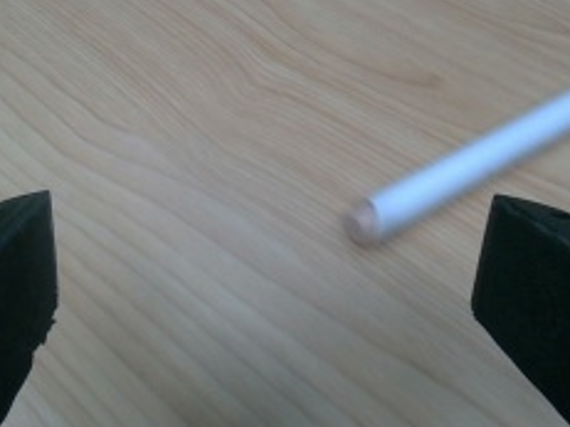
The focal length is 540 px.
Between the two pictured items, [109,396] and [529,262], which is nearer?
[529,262]

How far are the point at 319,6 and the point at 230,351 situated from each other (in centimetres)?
15.4

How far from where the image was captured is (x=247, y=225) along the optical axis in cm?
16.4

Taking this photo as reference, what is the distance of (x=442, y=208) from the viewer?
0.175 metres

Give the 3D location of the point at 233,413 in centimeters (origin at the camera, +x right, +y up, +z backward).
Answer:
(-1.3, -5.0, -13.4)

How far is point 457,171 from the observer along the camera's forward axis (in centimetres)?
17.1

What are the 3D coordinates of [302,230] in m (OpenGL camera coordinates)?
(0.005, -0.005, -0.165)

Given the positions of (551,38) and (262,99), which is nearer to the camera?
(262,99)

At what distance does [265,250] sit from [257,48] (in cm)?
9.1

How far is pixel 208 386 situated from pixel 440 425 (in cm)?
5.8

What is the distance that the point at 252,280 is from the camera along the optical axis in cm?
15.4

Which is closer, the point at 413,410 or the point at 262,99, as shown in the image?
the point at 413,410

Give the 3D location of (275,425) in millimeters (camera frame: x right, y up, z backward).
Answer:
(-3, -52, -133)

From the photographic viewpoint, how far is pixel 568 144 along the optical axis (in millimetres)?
195

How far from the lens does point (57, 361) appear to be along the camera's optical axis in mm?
135

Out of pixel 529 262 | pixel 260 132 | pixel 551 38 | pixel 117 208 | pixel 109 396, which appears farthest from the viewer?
pixel 551 38

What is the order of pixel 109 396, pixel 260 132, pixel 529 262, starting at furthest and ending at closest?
pixel 260 132 → pixel 109 396 → pixel 529 262

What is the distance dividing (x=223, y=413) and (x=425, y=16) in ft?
0.586

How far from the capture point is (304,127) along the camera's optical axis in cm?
18.9

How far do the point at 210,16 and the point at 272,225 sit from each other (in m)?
0.104

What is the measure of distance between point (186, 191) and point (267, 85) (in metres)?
0.056

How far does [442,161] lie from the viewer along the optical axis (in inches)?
6.77

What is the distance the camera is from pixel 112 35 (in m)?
0.207
